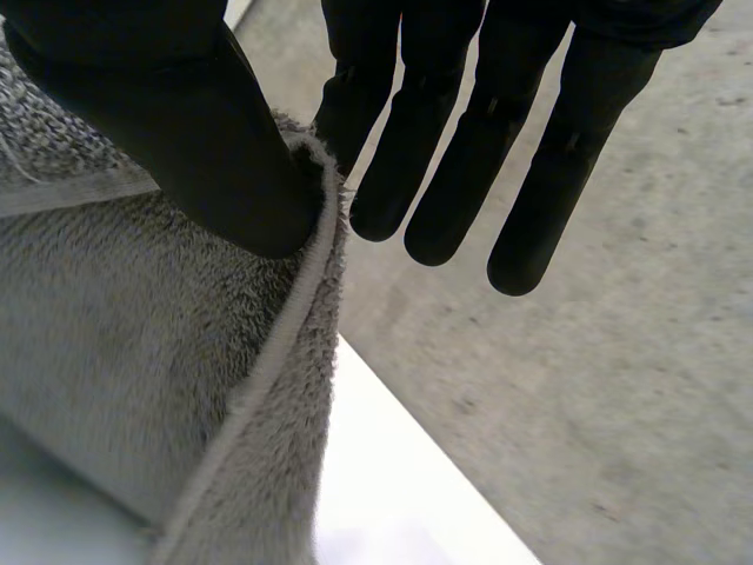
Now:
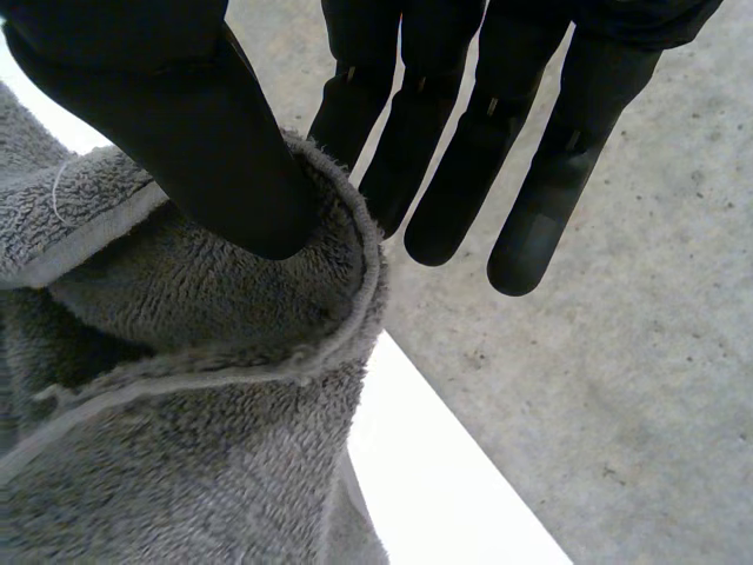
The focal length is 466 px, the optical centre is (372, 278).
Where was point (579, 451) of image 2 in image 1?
[568, 489]
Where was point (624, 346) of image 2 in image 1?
[595, 384]
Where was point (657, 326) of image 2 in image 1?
[623, 364]
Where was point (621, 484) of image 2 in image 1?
[615, 521]
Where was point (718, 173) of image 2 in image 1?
[656, 218]
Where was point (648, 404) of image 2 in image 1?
[626, 439]
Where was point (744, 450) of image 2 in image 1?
[725, 480]
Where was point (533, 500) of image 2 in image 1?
[532, 541]
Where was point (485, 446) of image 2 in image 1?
[481, 488]
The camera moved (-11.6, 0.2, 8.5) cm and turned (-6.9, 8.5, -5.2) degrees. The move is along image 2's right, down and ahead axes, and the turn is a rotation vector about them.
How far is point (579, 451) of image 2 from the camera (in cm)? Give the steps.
Same point in image 1: (568, 489)
Lens distortion: small
With the camera's turn undone = (568, 489) rotated by (6.9, -8.5, 5.2) degrees = (469, 429)
Parallax in x = 469 - 579 = -110 px
Pixels from centre = 469 - 372 = 97 px
Depth = (focal length * move right - pixels from centre * move ahead) / parallax = (466 * (-11.6) - 97 * 8.5) / (-110) = (-5405.6 - 824.5) / (-110) = -6230.1 / (-110) = 56.6 cm
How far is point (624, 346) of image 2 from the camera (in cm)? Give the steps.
Same point in image 1: (595, 384)
Lens distortion: small
With the camera's turn undone = (595, 384) rotated by (6.9, -8.5, 5.2) degrees = (504, 337)
Parallax in x = 504 - 624 = -120 px
Pixels from centre = 504 - 372 = 132 px
Depth = (focal length * move right - pixels from centre * move ahead) / parallax = (466 * (-11.6) - 132 * 8.5) / (-120) = (-5405.6 - 1122) / (-120) = -6527.6 / (-120) = 54.4 cm
